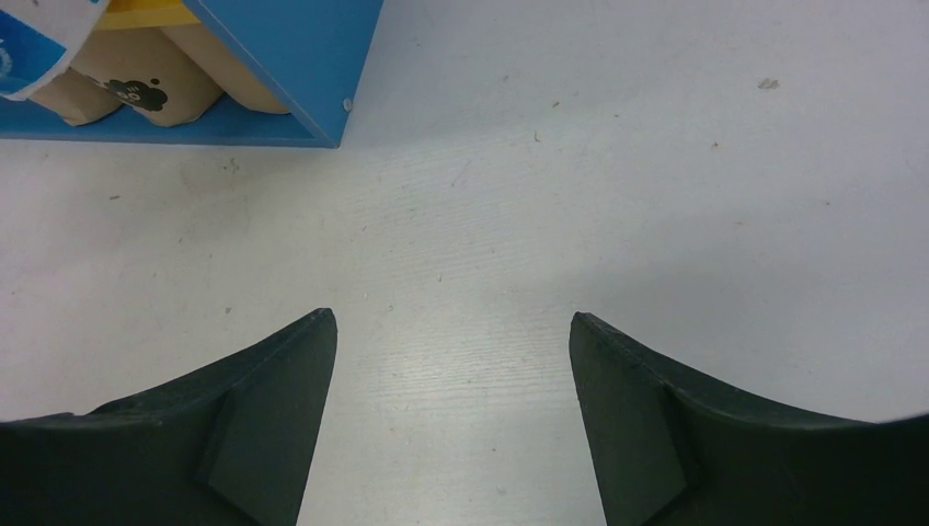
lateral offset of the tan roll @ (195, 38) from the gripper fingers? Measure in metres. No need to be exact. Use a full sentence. The lateral move that lines the hand up with the tan roll @ (195, 38) is 0.18 metres left.
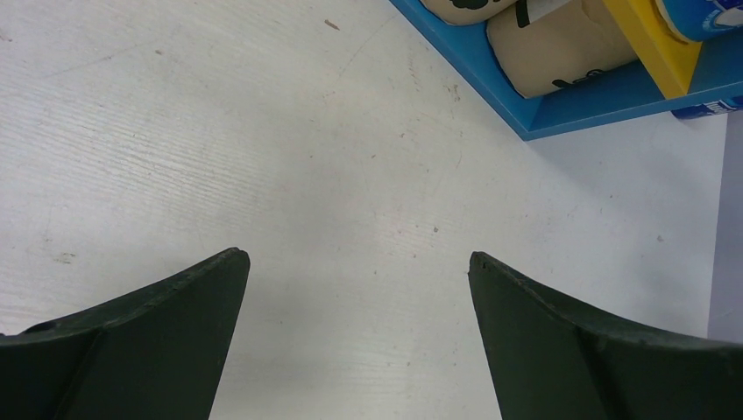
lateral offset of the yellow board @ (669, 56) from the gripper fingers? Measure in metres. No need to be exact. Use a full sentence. The lateral move that lines the hand up with the yellow board @ (669, 56) is 0.20 metres right.
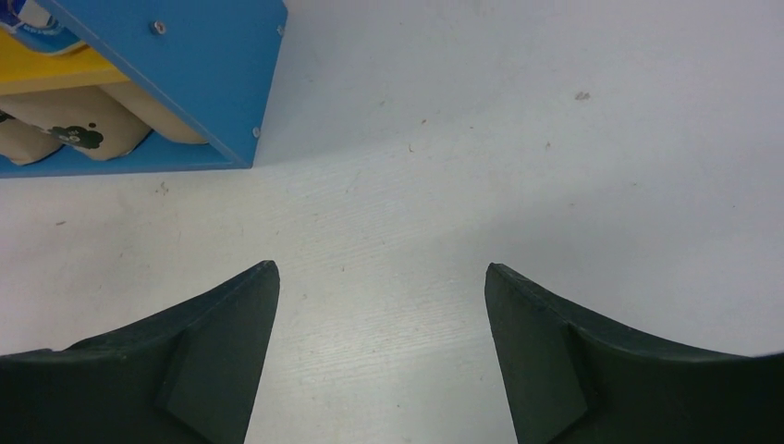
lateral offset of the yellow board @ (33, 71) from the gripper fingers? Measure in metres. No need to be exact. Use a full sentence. The lateral move that lines the hand up with the yellow board @ (33, 71) is 0.24 metres left.
